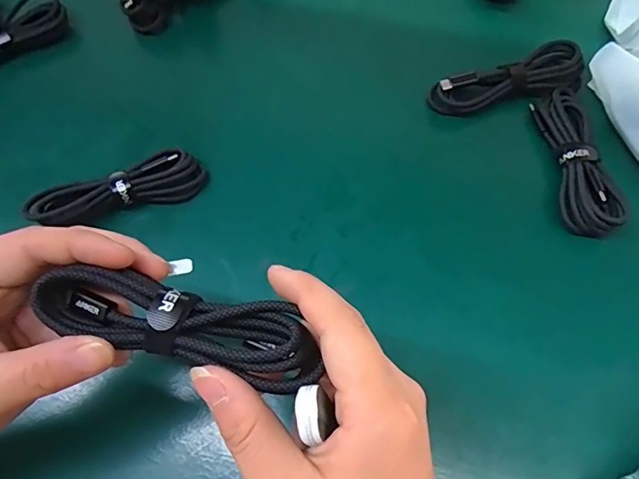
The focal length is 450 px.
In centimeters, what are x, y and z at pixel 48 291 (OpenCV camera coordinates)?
(-10.3, 2.0, 17.2)

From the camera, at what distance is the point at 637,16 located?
0.339 meters

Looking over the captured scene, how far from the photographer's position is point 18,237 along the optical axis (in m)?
0.173

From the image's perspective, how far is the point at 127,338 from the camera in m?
0.171

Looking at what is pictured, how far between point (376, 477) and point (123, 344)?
0.104m

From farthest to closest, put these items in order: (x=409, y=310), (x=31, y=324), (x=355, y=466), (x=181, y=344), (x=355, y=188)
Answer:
(x=355, y=188)
(x=409, y=310)
(x=31, y=324)
(x=181, y=344)
(x=355, y=466)

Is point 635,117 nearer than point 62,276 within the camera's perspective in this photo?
No

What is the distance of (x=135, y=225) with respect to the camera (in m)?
0.329

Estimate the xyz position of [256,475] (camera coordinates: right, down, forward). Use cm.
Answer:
(-2.1, 7.8, 14.8)

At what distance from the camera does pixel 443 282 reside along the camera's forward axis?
29.5 cm

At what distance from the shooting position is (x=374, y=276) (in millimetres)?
294

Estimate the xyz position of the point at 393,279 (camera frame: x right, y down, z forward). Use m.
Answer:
(0.048, 0.026, 0.294)

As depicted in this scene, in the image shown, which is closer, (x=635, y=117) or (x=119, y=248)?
(x=119, y=248)

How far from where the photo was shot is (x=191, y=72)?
1.347 ft

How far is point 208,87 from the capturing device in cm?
41.0

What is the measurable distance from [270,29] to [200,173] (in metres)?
0.199

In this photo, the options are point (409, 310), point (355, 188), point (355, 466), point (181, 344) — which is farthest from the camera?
point (355, 188)

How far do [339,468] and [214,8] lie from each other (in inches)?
16.11

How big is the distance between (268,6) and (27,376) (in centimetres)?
38.7

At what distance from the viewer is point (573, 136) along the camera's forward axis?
31.4cm

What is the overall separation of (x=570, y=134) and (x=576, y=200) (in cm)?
5.5

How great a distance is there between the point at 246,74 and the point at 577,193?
309 millimetres

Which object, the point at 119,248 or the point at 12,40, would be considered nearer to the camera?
the point at 119,248
